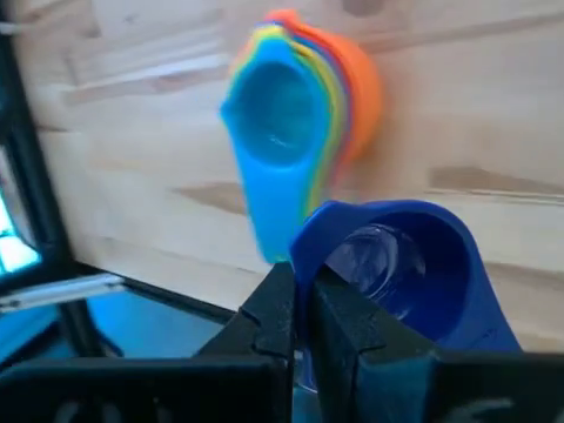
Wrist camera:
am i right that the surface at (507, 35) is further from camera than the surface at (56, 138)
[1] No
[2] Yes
1
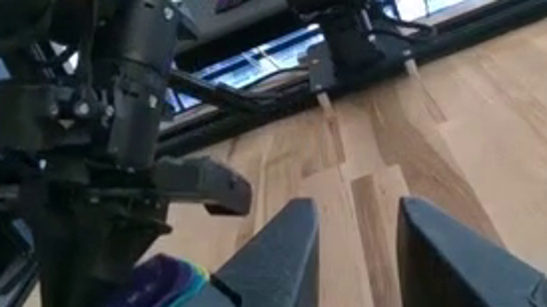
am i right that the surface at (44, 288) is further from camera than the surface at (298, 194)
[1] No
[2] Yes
1
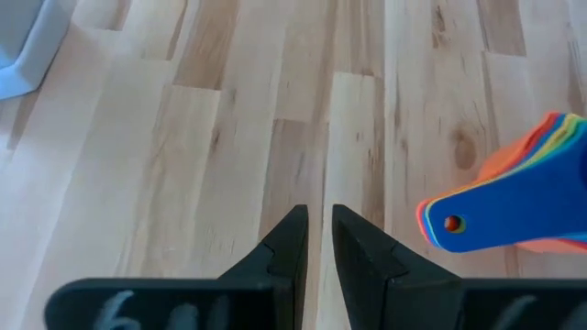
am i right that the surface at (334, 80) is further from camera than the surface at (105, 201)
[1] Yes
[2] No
1
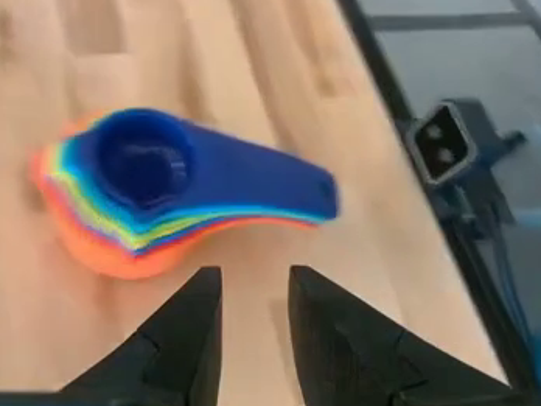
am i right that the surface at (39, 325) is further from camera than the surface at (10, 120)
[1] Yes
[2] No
2
